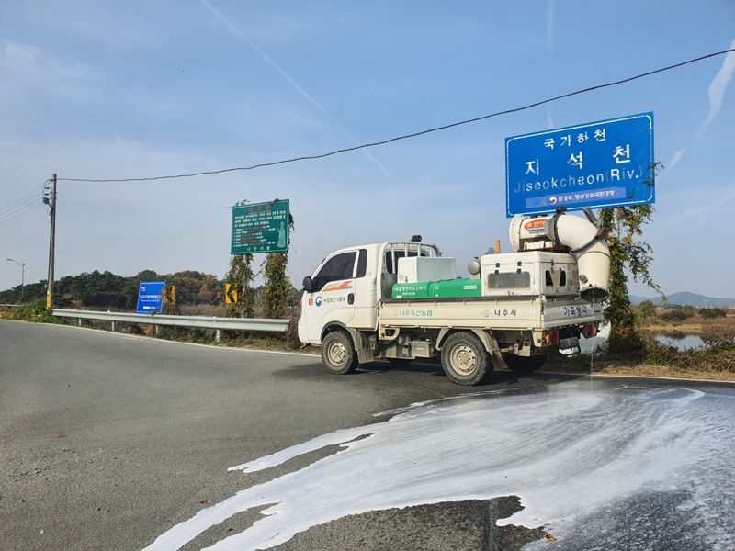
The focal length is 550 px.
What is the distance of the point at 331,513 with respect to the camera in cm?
387

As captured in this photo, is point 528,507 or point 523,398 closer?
point 528,507

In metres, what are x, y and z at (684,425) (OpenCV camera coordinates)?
(3.52, 1.67, 6.07)

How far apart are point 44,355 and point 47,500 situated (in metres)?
12.0

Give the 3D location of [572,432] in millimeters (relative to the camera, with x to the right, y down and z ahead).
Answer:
(2197, 1676, 5840)

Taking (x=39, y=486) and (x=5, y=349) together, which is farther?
(x=5, y=349)

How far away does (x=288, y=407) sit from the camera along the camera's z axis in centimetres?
767

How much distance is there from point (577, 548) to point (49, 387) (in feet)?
31.2

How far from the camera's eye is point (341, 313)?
1077 centimetres

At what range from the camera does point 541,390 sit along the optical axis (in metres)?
8.48

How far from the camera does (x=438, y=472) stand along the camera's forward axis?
15.4 feet

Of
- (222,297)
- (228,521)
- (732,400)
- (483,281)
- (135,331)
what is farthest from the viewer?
(135,331)

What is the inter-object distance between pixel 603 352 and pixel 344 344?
19.6 ft

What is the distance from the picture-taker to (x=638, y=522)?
356 cm

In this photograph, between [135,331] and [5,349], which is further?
[135,331]

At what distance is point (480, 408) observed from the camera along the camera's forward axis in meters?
7.27

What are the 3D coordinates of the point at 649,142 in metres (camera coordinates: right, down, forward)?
(6.08, -2.87, 11.78)

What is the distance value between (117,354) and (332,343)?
7487 mm

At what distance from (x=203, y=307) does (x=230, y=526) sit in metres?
25.0

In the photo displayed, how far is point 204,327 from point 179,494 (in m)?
15.8

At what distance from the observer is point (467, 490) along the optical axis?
4238 mm

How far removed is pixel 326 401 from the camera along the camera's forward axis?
317 inches

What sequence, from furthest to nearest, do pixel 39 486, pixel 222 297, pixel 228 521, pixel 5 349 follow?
pixel 222 297 → pixel 5 349 → pixel 39 486 → pixel 228 521
